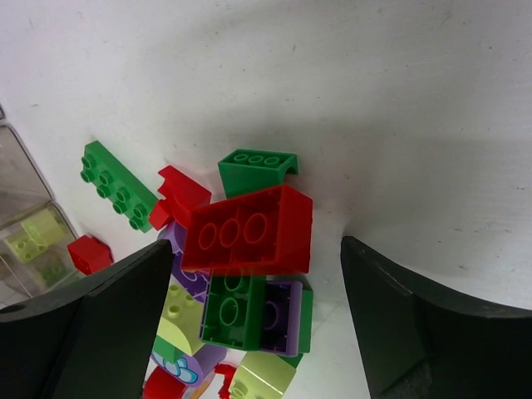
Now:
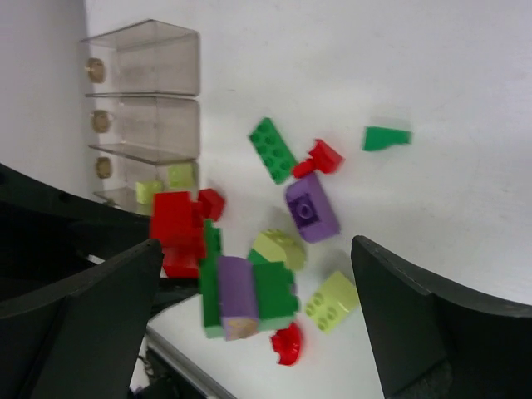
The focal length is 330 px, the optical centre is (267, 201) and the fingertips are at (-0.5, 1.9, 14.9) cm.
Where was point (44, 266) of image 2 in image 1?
out of view
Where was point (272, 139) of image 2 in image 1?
[109, 174]
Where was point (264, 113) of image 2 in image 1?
[89, 135]
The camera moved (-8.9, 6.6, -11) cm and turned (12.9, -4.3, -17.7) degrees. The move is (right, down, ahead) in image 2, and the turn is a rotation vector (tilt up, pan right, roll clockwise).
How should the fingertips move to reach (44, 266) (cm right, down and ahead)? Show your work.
In image 1: out of view, so can't triangulate
Depth by eye ≈ 18.7 cm
Right of the camera ≈ -12.8 cm
Down from the camera ≈ 3.7 cm
Offset = (right, down, depth) − fingertips = (-12.8, 3.7, 18.7) − (-0.5, 1.9, 14.9) = (-12.3, 1.8, 3.8) cm
Between the fingers? no
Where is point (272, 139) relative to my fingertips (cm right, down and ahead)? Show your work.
In image 1: (109, 174)
Lens distortion: small
With the camera's turn undone = (109, 174) rotated by (-12.9, 4.3, 17.7) degrees = (143, 206)
Shift in x = 143 − 272 = -129 px
Pixels from centre = 143 − 267 = -124 px
Depth = (focal length × move right − pixels from centre × move ahead) ÷ shift = (330 × (-8.9) − (-124) × (-11)) ÷ (-129) = (-2937 − 1364) ÷ (-129) = -4301 ÷ (-129) = 33.3 cm
Right of the camera = (x − centre x) × depth ÷ focal length = (272 − 267) × 33.3 ÷ 330 = 0.5 cm
Down from the camera = (y − centre y) × depth ÷ focal length = (139 − 201) × 33.3 ÷ 330 = -6.3 cm
Offset = (right, down, depth) − fingertips = (0.5, -6.3, 33.3) − (-0.5, 1.9, 14.9) = (1.0, -8.2, 18.4) cm
Between the fingers? no
